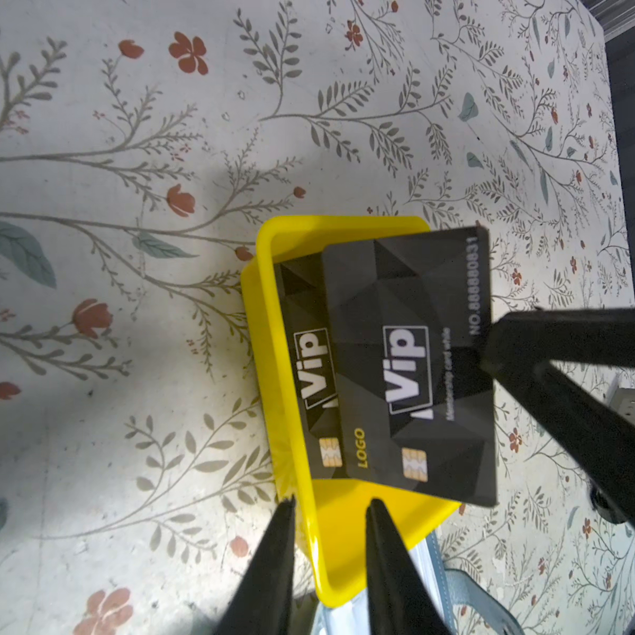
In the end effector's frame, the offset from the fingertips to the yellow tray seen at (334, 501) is 3mm to the right, 51mm down and 44mm forward.
